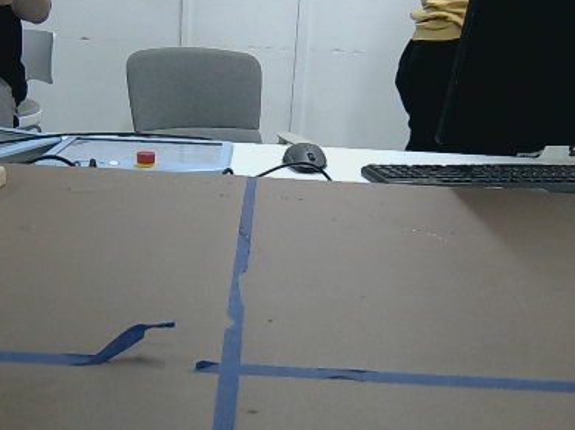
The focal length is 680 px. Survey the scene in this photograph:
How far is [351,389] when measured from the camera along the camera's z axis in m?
0.336

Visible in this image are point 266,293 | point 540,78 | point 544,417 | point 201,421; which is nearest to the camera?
point 201,421

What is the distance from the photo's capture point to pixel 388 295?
1.487 ft

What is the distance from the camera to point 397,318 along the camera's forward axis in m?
0.419

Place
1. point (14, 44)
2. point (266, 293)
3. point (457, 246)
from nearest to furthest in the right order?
point (266, 293) < point (457, 246) < point (14, 44)

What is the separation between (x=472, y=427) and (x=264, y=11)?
7.711 feet

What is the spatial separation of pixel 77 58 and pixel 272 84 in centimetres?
72.8

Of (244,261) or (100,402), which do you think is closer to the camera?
(100,402)

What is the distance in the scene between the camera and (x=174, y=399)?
31.4 centimetres

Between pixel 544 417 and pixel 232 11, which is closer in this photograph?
pixel 544 417

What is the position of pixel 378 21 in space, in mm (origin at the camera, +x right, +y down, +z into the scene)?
(327, -703, 2537)

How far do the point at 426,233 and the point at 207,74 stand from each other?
1.661 m

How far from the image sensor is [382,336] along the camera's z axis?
1.290 feet

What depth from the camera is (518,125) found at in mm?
805

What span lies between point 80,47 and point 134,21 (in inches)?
8.93

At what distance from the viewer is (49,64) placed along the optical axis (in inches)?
74.14

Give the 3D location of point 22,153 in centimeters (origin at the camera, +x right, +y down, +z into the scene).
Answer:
(-43.0, -10.0, 109.1)

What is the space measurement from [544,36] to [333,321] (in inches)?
20.07

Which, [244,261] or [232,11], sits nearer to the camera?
[244,261]

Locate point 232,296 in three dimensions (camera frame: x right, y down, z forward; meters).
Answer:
(-0.035, 0.052, 0.432)

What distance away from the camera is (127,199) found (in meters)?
0.617

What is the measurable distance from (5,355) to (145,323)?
0.259 ft

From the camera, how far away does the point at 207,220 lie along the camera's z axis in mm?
577
